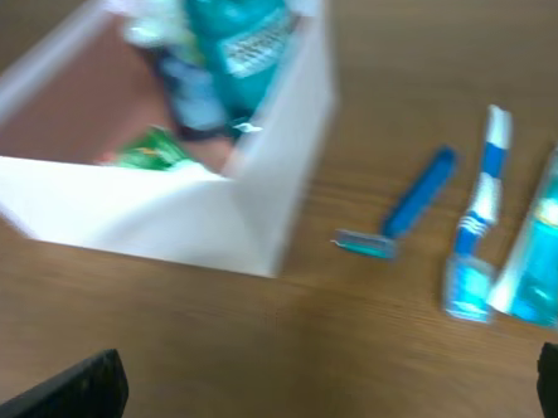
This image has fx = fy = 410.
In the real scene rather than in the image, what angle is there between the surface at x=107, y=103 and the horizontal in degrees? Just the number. 86
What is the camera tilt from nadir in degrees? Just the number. 42
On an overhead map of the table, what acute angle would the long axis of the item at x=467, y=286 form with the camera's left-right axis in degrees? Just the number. 66
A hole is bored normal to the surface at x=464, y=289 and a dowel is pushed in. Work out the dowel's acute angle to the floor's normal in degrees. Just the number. 8
